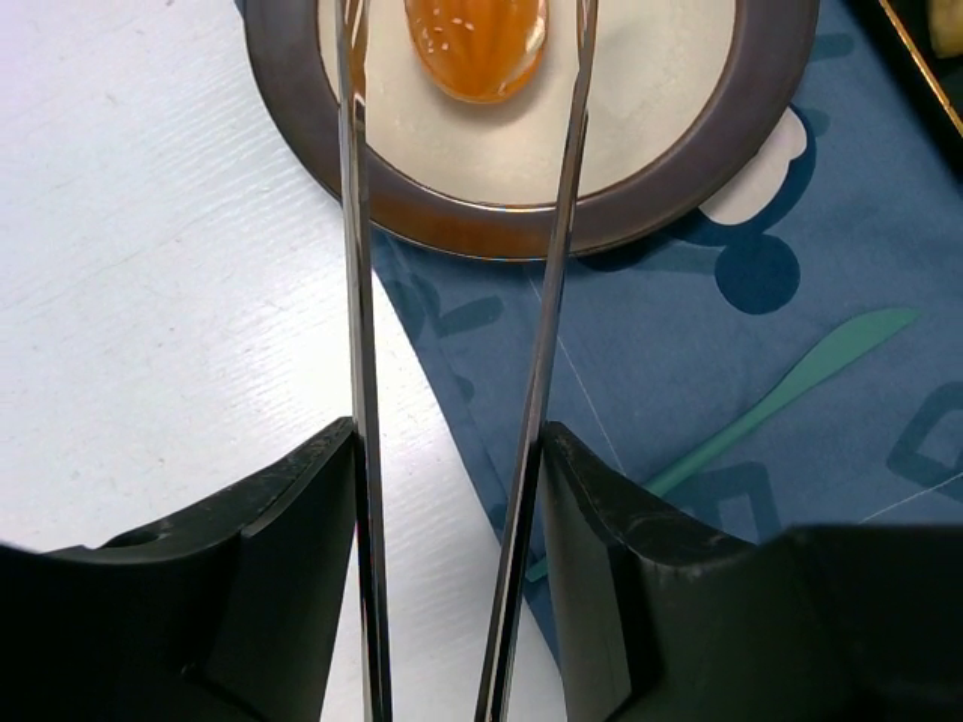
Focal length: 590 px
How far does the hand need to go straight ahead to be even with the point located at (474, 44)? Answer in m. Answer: 0.150 m
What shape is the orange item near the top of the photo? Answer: Rounded, like an oval
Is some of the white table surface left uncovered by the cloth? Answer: Yes, on the left side.
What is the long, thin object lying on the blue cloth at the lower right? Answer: It is a green knife that looks like plastic.
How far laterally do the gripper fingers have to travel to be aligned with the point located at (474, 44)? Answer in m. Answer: right by 0.006 m
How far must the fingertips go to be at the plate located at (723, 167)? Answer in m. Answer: 0.153 m
